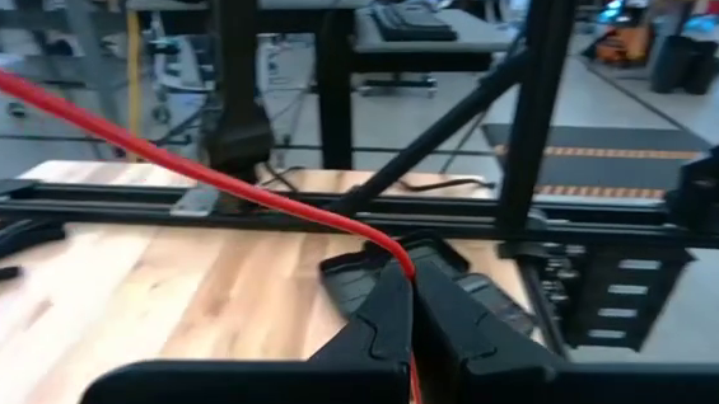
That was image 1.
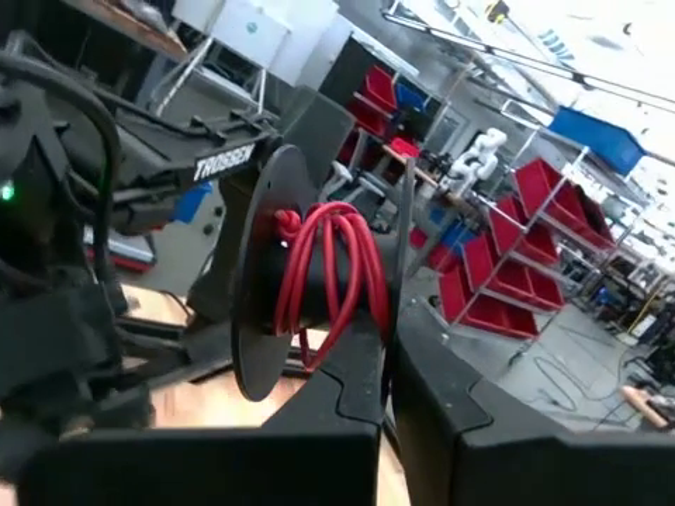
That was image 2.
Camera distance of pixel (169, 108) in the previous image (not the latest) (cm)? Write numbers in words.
Two hundred eighty-nine centimetres
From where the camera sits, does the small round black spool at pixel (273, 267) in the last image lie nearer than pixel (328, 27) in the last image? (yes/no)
Yes
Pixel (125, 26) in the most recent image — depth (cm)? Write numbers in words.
One hundred ninety-seven centimetres
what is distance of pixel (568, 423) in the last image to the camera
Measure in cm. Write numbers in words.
Three hundred forty-five centimetres
